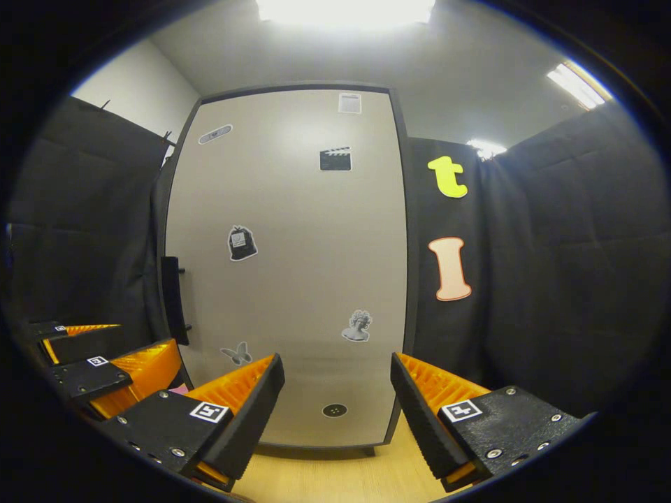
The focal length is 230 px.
Input: When you look at this picture and think about how far things are from the camera, which would you say is nearer, the point at (301, 406) or the point at (467, 335)? Use a full sentence.
Output: The point at (301, 406) and the point at (467, 335) differ in depth, and the closer of them is the point at (301, 406).
Input: Tell me which of the handle at (170, 299) and the point at (272, 147) sits nearer to the lens. Use a full sentence.
Output: Weighing the handle at (170, 299) against the point at (272, 147) for camera distance, the nearer is the handle at (170, 299).
Input: Depth comparison between the point at (439, 181) and the point at (249, 156): which is farther? Use a full sentence.
Output: Comparing the point at (439, 181) with the point at (249, 156), the object at greater depth is the point at (439, 181).
Input: How far is the handle at (170, 299) located from the point at (305, 146)? Use a full sentence.
Output: In the real scene, the handle at (170, 299) and the point at (305, 146) are separated by 30.9 cm, point to point.
Input: Give the depth of the point at (398, 107) relative to the camera. Use a full sentence.
Output: The distance from the camera to the point at (398, 107) is 29.1 cm.
Input: How far away from the viewer does the point at (305, 146) sit? Use a full sentence.
Output: The range from the camera to the point at (305, 146) is 28.8 cm.
